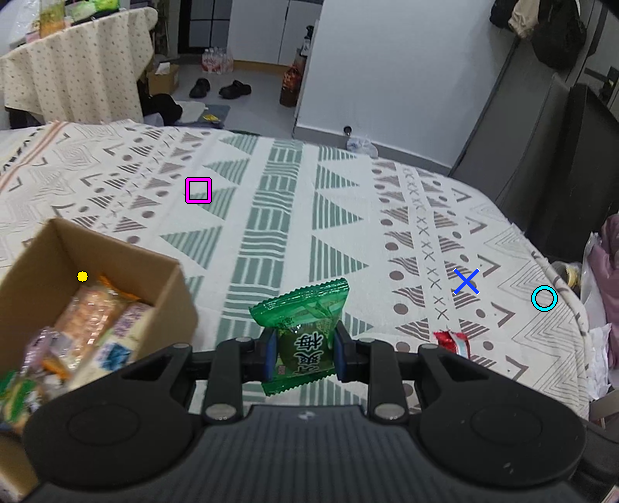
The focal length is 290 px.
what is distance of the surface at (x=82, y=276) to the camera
230 mm
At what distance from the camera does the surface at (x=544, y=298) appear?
317 mm
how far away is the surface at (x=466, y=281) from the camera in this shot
349 mm
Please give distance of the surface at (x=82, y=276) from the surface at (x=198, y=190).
209 mm
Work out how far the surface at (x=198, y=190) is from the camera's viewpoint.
387 mm
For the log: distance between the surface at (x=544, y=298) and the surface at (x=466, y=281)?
145 mm
